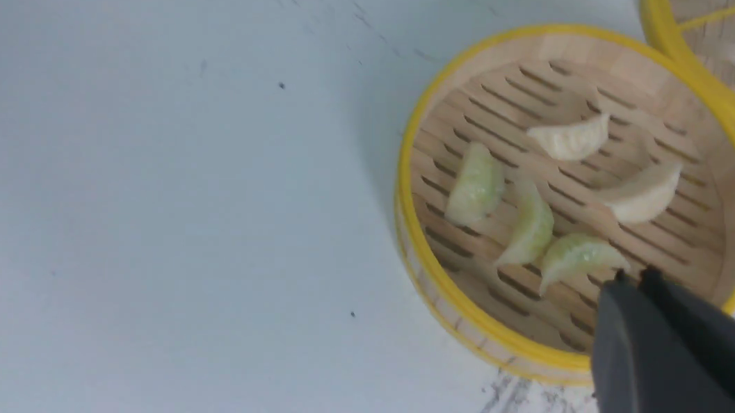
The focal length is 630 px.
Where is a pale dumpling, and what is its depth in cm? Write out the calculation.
Position in the image: (574, 140)
Opposite edges: (541, 146), (608, 133)
Span in pixels = √((608 - 541)² + (146 - 133)²) = 68 px
Physical span ≈ 4.4 cm
Distance from the camera = focal length · physical span / span in pixels = 630 · 4.4 / 68 = 40.8 cm
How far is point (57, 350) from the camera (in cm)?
40.2
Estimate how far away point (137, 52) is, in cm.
49.1
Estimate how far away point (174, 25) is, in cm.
50.1
